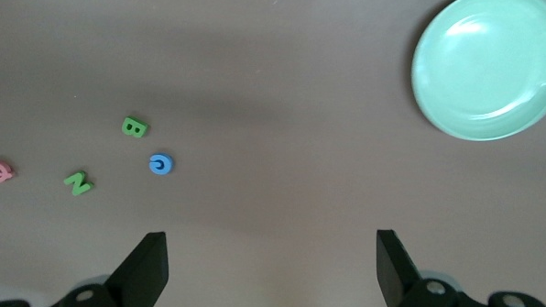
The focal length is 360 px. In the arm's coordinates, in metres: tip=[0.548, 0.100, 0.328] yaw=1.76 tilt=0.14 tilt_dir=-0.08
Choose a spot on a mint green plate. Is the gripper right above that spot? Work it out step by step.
Mint green plate: at (493, 60)
Going straight down, the gripper lands at: (293, 91)
Gap right in the picture ≈ 0.266 m
Gap up in the picture ≈ 0.042 m
Picture right, in the arm's axes = (cos(yaw), sin(yaw)) = (cos(1.76), sin(1.76)) = (-0.188, 0.982)
Picture up, in the arm's axes = (-sin(yaw), cos(yaw)) = (-0.982, -0.188)
Move = gap right × picture right + gap up × picture up = 0.266 × (-0.188, 0.982) + 0.042 × (-0.982, -0.188) = (-0.091, 0.253) m
New position = tip + move = (0.548, 0.100) + (-0.091, 0.253) = (0.457, 0.353) m
Distance to move = √((-0.091)² + 0.253²) = 0.269 m
Lined up (within 0.02 m)? 0.269 ≥ 0.02, so no
